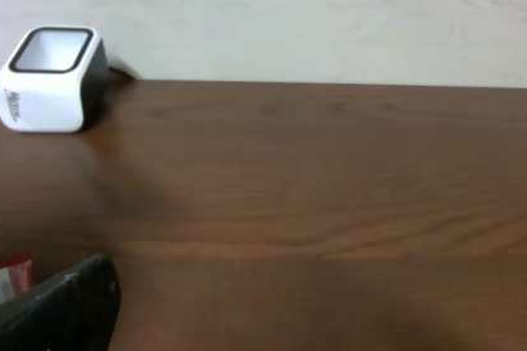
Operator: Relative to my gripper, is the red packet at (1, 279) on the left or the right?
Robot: Left
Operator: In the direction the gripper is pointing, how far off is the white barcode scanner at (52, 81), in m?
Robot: Roughly 0.327 m
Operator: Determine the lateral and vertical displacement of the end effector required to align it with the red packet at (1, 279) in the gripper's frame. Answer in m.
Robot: Left by 0.205 m / down by 0.115 m
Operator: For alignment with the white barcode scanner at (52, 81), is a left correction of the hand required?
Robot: Yes
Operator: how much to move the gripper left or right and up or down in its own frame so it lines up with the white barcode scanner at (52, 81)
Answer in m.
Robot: Left by 0.276 m / down by 0.042 m
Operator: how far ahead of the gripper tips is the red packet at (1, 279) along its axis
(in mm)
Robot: Roughly 126 mm
